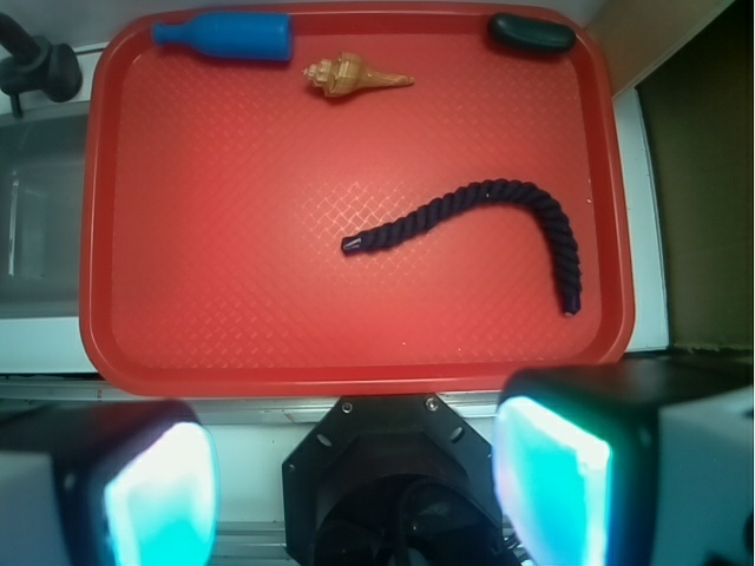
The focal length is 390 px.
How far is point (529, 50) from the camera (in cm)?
31.3
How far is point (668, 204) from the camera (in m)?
0.309
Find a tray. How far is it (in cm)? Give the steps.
Pixel: (236, 331)
Opposite edges: (85, 204), (622, 192)
Size in pixels = sqrt((622 - 85)^2 + (204 - 192)^2) = 537 px
Real size ≈ 42.7 cm
Depth = focal length * real size / size in pixels = 390 * 42.7 / 537 = 31.0 cm
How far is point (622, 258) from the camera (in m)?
0.298
